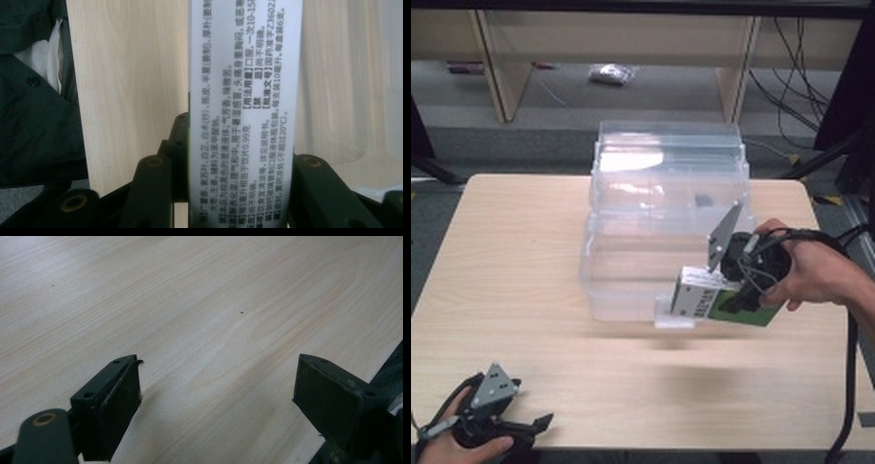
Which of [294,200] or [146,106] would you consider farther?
[146,106]

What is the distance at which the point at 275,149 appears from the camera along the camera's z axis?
6.5cm

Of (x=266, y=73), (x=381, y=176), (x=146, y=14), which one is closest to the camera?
(x=266, y=73)

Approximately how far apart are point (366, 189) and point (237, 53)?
37.1cm

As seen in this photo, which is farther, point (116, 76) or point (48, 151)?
point (48, 151)

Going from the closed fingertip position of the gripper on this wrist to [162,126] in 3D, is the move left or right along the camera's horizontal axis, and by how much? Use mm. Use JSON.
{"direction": "left", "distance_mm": 61}

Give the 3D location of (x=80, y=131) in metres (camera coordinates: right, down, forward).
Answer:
(-0.205, 0.029, 0.350)

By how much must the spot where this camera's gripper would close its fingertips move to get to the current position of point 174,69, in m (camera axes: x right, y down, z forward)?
(-0.044, -0.067, 0.160)

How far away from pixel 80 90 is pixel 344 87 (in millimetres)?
363

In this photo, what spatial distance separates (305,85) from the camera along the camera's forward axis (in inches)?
11.28

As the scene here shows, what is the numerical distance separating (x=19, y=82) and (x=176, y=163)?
35.7cm

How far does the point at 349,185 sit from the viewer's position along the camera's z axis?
308 mm

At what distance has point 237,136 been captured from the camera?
0.062m

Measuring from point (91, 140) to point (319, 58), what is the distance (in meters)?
0.330

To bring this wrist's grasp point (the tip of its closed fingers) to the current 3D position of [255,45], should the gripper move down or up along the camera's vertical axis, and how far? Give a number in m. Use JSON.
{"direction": "up", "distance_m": 0.028}

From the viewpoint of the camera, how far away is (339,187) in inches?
2.42

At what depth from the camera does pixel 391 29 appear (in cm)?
28.7

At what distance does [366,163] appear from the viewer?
0.999ft

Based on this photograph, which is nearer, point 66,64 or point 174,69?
point 174,69

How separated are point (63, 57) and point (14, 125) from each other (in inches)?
5.03

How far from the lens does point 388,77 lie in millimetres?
293

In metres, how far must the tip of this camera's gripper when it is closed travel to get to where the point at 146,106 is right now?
0.181

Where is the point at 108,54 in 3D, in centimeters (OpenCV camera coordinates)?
(-12.0, -7.8, 26.8)

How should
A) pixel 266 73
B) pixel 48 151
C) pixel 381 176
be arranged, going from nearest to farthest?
pixel 266 73 < pixel 381 176 < pixel 48 151

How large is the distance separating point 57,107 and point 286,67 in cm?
37.2

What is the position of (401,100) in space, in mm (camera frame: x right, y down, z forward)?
(291, -21, 297)

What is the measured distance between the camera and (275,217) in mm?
69
